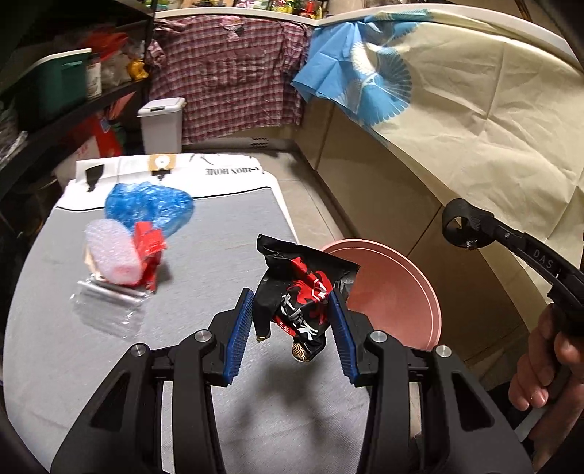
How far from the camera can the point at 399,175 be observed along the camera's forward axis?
1.651 ft

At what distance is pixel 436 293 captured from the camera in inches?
16.23

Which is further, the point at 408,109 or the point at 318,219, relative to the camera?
the point at 318,219

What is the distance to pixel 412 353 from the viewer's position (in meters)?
0.071

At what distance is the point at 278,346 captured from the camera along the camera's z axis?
0.201 m

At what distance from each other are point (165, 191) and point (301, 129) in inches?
37.43

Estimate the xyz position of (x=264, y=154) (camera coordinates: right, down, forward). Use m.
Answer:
(-0.158, -0.475, 1.220)

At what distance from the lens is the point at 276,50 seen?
79.8 cm

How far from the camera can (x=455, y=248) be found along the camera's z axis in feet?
1.194

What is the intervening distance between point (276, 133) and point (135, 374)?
1308 millimetres

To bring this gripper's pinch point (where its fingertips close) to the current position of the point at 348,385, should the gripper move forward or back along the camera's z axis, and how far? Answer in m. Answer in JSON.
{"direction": "forward", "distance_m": 0.043}

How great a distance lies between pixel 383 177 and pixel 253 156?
82.7cm

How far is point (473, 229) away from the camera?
0.169m

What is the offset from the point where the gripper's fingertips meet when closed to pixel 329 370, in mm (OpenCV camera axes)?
(35, 92, 55)

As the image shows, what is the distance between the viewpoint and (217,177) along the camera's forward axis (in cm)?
39.3

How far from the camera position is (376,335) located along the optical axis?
75 millimetres

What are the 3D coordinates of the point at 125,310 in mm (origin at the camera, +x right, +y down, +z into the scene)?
(-183, 80, 188)

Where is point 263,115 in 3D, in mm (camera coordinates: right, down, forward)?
(-148, -626, 1023)

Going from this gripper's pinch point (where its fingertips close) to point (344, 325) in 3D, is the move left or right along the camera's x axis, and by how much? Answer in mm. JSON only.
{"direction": "right", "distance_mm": 22}

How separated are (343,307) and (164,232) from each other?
26.7cm

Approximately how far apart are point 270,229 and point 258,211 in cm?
4.1

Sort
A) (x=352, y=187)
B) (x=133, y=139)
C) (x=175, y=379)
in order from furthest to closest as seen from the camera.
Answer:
1. (x=133, y=139)
2. (x=352, y=187)
3. (x=175, y=379)

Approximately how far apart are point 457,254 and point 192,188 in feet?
1.697

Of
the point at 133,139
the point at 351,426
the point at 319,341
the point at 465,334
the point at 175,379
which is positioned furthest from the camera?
the point at 133,139

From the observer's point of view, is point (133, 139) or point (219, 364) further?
point (133, 139)

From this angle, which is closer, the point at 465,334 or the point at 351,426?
the point at 351,426

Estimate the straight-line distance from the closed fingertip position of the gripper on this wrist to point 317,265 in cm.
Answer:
2.4
